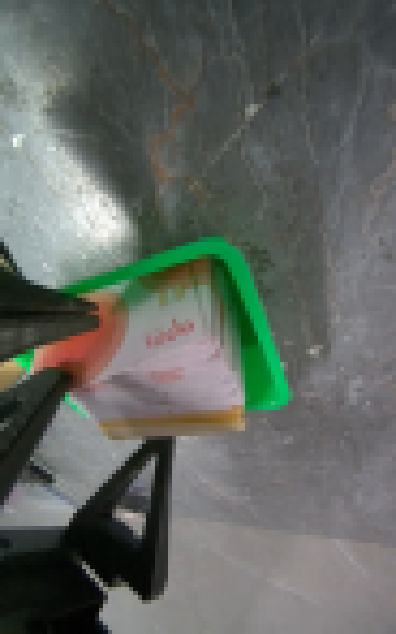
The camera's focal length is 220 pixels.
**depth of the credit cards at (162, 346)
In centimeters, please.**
8.3cm

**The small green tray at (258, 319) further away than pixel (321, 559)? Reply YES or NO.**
NO

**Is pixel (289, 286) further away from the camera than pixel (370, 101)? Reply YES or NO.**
YES

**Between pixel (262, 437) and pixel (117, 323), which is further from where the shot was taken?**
pixel (262, 437)

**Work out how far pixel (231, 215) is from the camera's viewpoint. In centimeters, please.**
10.3cm

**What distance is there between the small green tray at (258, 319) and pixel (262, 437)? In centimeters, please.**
18.6cm

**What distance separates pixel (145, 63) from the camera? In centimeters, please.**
7.7cm

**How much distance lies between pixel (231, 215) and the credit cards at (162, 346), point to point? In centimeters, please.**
6.7cm

